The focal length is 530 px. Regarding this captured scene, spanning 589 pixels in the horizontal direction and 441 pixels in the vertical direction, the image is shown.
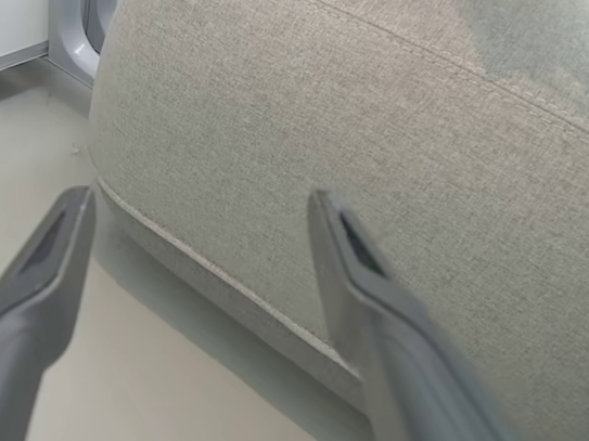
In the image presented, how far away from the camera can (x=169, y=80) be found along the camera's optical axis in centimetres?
34.0

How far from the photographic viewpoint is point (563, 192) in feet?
0.965

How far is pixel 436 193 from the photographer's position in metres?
0.307

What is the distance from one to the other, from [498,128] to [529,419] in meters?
0.175

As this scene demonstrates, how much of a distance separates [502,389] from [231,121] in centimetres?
22.7

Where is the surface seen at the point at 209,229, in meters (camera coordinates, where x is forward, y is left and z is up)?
(0.386, 0.061, -0.006)

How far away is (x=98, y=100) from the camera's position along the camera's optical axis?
0.391 m

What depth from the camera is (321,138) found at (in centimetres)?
31.6

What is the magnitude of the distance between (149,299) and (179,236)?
0.419ft

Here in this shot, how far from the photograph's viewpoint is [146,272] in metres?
0.523

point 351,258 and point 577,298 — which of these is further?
point 577,298

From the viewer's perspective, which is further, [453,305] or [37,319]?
[453,305]

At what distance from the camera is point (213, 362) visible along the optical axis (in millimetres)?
488

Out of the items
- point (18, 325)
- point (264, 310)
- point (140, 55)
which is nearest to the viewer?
point (18, 325)

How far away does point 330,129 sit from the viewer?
12.34 inches

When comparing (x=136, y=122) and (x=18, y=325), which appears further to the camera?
(x=136, y=122)

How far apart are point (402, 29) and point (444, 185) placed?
90 mm

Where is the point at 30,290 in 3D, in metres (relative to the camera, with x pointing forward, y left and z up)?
(0.070, 0.037, -0.010)

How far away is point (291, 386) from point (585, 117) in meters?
0.328

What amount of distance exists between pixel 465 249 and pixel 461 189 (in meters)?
0.035

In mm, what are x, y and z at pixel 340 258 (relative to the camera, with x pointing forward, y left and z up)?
(92, -7, -6)

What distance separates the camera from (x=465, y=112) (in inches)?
11.71

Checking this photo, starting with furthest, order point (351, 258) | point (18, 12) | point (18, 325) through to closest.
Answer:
point (18, 12), point (351, 258), point (18, 325)
